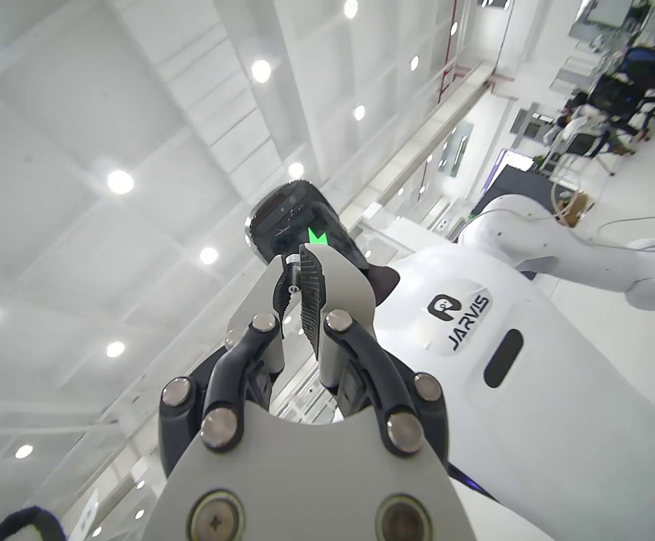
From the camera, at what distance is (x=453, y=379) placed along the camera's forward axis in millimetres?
237

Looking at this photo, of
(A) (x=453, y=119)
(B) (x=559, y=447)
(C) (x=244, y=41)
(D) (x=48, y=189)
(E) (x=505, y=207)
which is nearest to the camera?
(B) (x=559, y=447)

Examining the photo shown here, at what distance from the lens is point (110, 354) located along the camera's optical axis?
3.826 metres

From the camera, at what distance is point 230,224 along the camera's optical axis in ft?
13.391

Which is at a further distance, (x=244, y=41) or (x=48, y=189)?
(x=244, y=41)

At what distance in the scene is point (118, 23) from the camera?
228.1 centimetres

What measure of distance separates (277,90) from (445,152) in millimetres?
5035

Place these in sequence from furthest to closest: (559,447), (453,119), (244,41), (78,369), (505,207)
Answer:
(453,119), (78,369), (244,41), (505,207), (559,447)

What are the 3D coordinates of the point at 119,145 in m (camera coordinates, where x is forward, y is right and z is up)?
(2.806, -2.281, 1.381)

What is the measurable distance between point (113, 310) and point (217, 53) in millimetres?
3791

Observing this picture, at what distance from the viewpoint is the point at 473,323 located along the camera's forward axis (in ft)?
0.826

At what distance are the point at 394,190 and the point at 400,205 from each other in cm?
111.4

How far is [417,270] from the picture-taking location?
1.141ft

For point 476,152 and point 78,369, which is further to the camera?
point 476,152

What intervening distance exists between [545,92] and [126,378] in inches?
382.51

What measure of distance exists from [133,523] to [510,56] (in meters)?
12.461

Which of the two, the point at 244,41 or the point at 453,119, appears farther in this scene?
the point at 453,119

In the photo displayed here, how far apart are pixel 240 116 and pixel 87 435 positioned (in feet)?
19.055

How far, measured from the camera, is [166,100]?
2870 mm

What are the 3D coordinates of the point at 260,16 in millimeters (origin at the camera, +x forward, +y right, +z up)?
(2915, -657, 3113)

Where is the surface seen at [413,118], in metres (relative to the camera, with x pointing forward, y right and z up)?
(5.603, 2.365, 3.408)

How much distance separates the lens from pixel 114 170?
2.876m

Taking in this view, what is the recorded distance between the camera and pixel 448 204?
6547 millimetres
